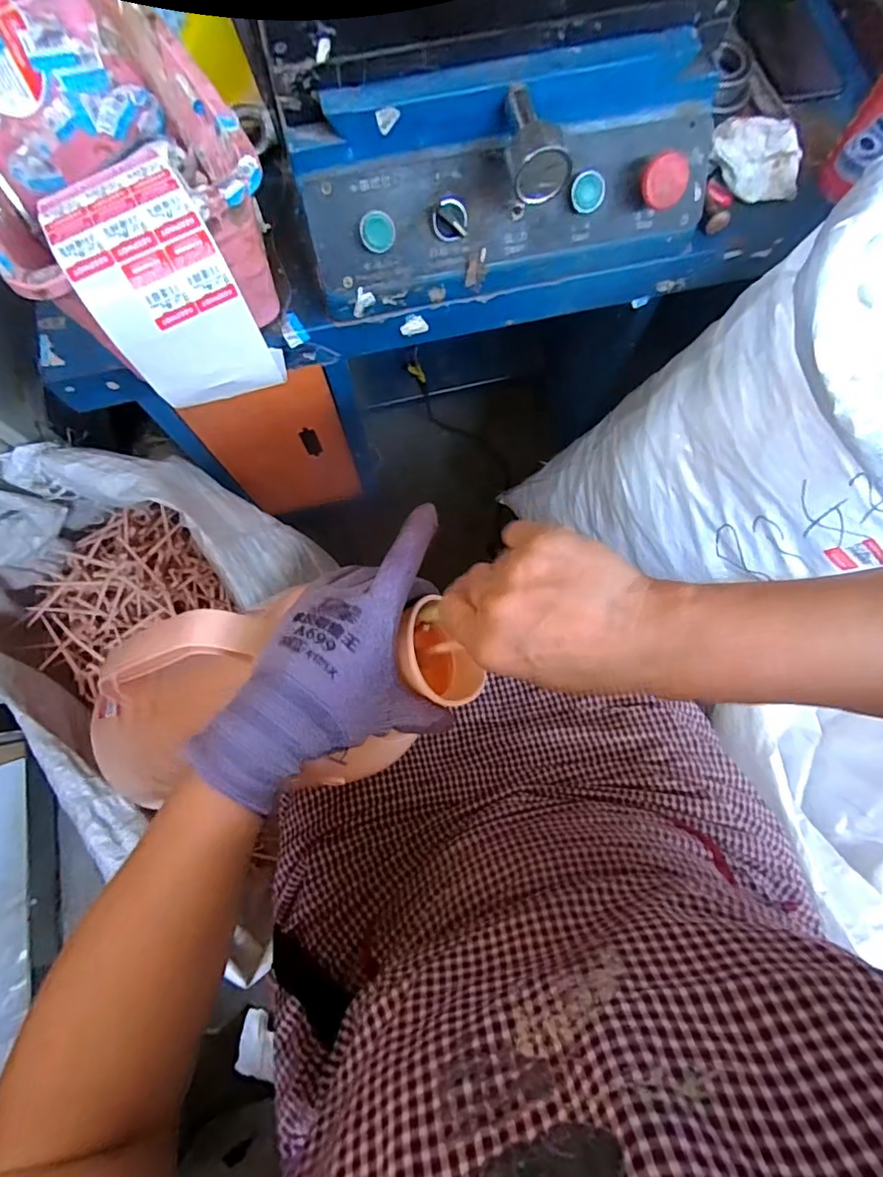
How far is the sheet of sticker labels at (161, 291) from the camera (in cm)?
38.0
